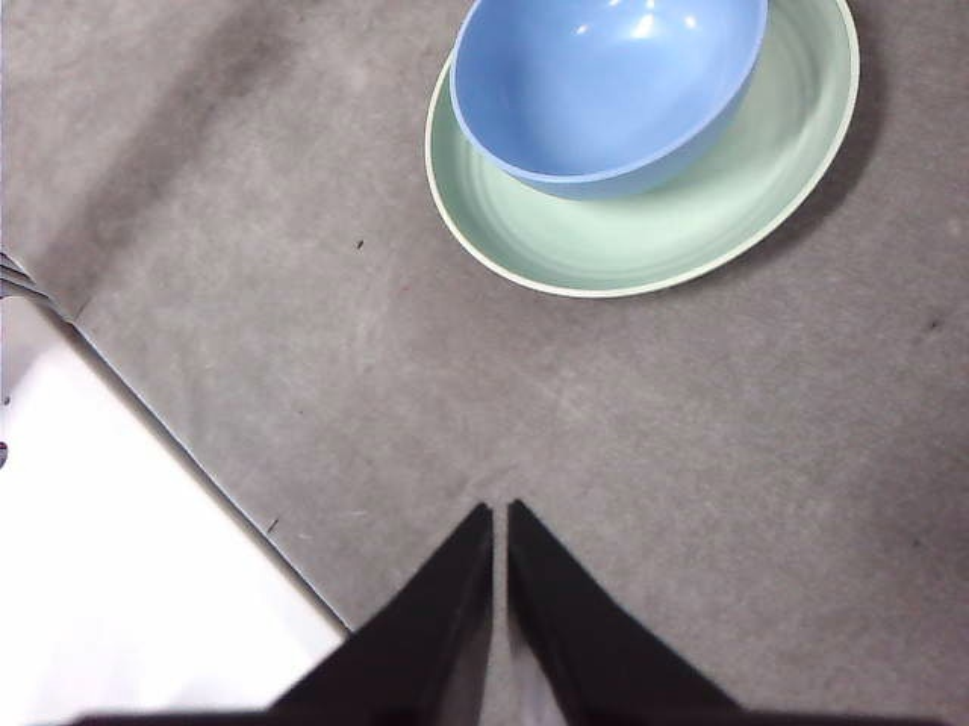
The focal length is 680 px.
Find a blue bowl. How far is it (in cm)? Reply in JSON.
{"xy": [594, 99], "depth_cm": 34.1}
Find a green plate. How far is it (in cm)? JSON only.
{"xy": [644, 242], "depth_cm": 31.5}
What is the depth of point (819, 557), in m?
0.26
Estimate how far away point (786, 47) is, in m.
0.31
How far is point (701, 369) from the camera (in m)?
0.29
